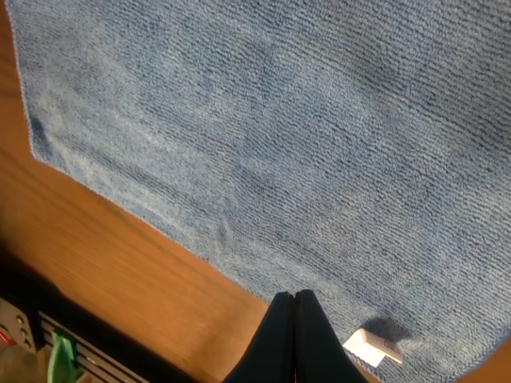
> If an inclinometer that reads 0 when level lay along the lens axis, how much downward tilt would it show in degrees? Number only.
51
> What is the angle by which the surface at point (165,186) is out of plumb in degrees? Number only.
89
